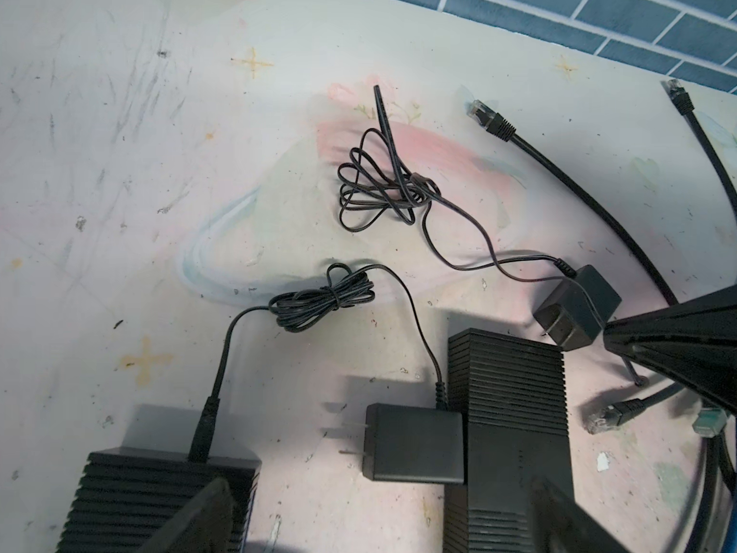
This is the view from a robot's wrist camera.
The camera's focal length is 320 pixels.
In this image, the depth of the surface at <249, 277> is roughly 201 mm.
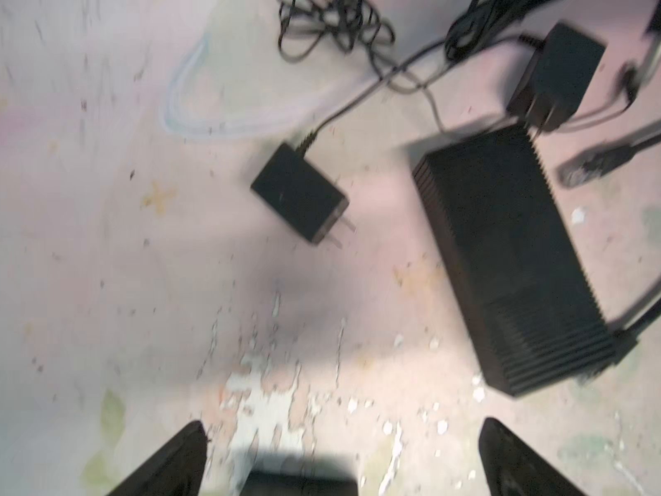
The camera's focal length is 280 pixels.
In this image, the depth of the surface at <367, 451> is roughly 164 mm.
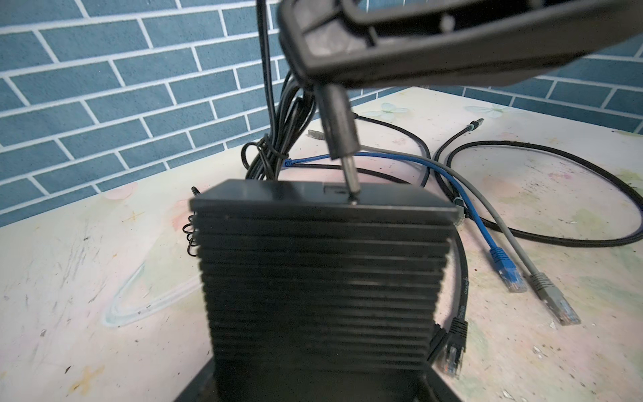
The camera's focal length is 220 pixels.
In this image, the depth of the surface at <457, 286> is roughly 223 mm.
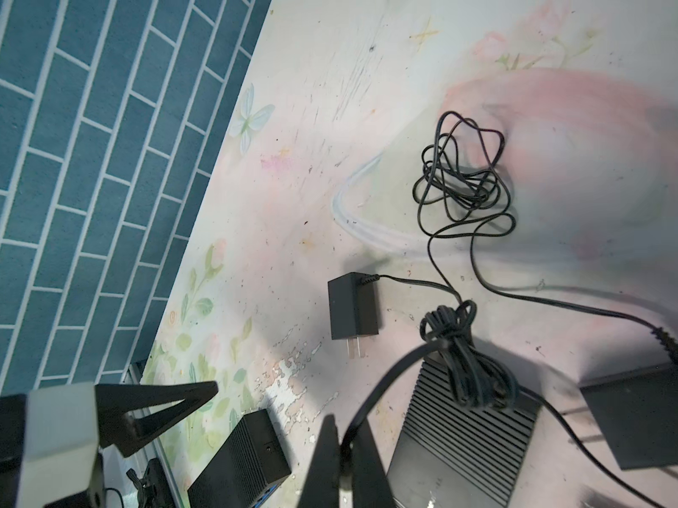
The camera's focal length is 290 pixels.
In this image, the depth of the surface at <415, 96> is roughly 269 mm.
